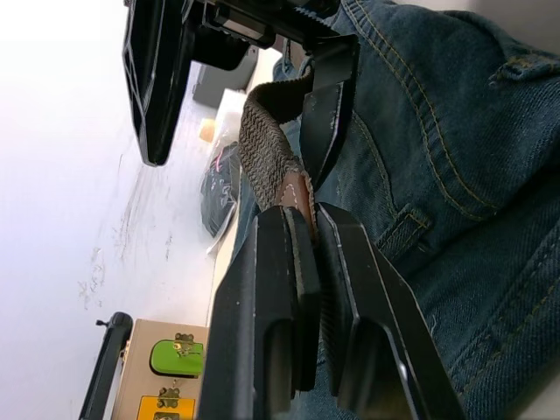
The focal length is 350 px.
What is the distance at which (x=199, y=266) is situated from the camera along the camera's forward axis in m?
0.694

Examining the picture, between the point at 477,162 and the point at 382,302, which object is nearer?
the point at 382,302

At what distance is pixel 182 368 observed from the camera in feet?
1.594

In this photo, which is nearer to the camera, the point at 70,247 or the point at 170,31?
the point at 170,31

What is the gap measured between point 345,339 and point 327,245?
0.021 m

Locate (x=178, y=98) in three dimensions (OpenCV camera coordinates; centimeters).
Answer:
(-3.8, -4.3, 13.3)

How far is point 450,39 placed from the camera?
16.3 centimetres

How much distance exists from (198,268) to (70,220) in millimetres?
262

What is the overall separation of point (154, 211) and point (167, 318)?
0.223 metres

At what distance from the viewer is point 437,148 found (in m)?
0.153

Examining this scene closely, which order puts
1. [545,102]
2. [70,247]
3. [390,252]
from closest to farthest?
[545,102], [390,252], [70,247]

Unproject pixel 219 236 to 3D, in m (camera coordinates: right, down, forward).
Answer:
(-0.111, 0.053, 0.673)

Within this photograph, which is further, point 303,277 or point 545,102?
point 545,102

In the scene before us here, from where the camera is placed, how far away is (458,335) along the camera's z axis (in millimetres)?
131

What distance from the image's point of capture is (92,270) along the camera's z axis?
2.091 ft

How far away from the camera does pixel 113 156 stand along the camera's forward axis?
2.470ft

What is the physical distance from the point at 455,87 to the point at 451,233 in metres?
0.064

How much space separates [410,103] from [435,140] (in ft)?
0.102

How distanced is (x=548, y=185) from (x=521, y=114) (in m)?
0.027

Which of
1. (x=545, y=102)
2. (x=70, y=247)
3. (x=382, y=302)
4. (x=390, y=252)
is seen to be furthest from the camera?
(x=70, y=247)

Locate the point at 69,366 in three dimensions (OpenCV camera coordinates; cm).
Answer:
(-33.6, 25.5, 55.9)

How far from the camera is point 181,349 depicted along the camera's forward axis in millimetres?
503

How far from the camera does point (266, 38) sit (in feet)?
0.515
